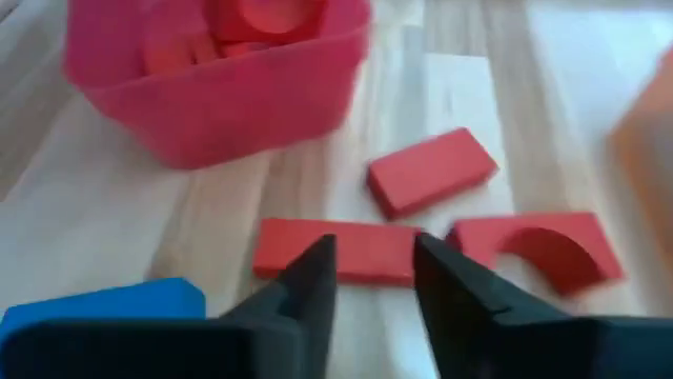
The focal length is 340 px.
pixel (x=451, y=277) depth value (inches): 2.9
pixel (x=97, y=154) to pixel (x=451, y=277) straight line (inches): 7.9
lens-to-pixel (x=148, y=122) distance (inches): 5.7
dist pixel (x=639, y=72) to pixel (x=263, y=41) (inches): 10.0
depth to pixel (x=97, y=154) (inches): 7.4
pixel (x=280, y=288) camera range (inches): 2.7
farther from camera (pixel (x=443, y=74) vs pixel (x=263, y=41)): pixel (x=443, y=74)
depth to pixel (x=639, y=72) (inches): 9.2
